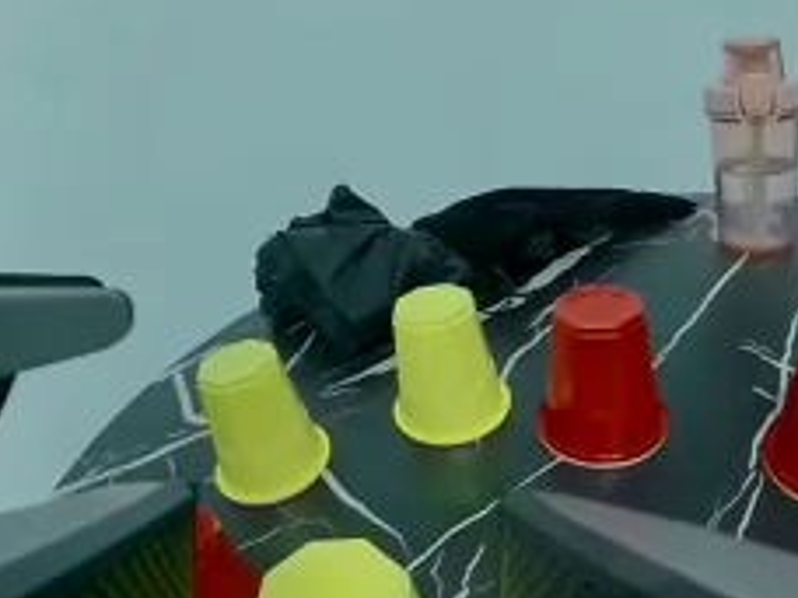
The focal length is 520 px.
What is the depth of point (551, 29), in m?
0.693
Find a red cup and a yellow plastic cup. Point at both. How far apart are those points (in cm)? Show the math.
Red cup: at (600, 400), depth ≈ 23.9 cm
Yellow plastic cup: at (453, 400), depth ≈ 28.9 cm
Gap across the image ≈ 6.6 cm
Depth gap = 28.9 − 23.9 = 5.0 cm
Straight-line distance = √(gap across the image² + depth gap²) = √(6.6² + 5.0²) = 8.3 cm
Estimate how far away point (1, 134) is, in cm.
68.8
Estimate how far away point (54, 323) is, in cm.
19.6
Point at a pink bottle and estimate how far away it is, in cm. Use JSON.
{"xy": [757, 106], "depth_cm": 33.4}
